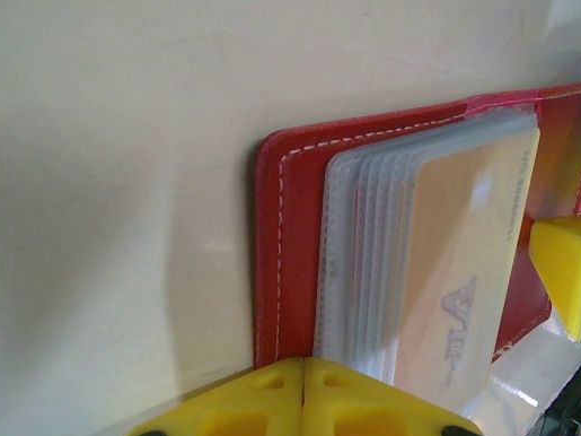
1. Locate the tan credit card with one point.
(465, 228)
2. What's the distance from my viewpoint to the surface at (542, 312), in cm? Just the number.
19.4
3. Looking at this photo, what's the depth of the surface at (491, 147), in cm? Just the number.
9.4
